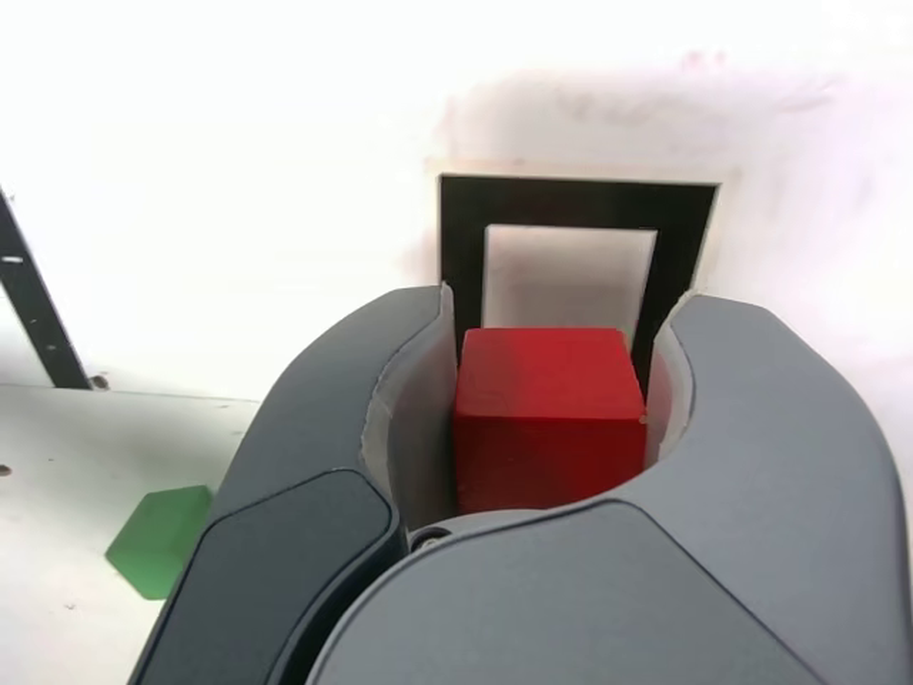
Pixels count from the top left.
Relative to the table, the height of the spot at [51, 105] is 0mm.
